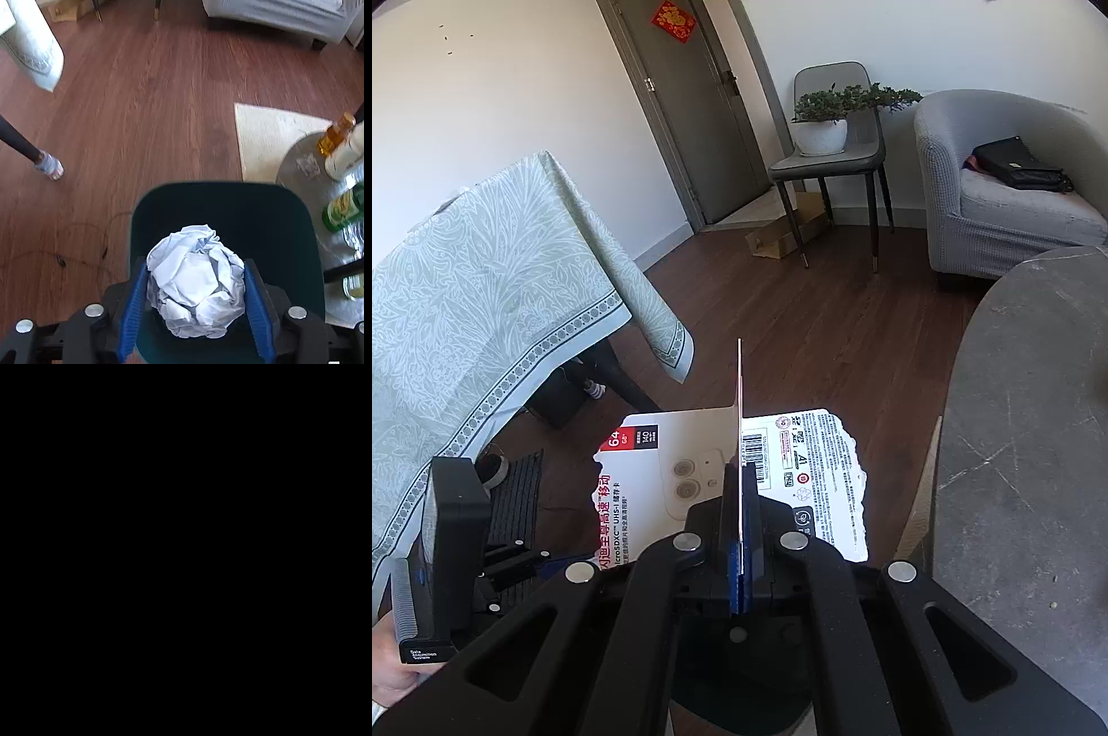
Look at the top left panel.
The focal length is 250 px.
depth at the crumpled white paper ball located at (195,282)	97mm.
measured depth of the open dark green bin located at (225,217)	393mm.
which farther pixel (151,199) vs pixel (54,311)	Pixel (54,311).
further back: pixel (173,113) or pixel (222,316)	Pixel (173,113).
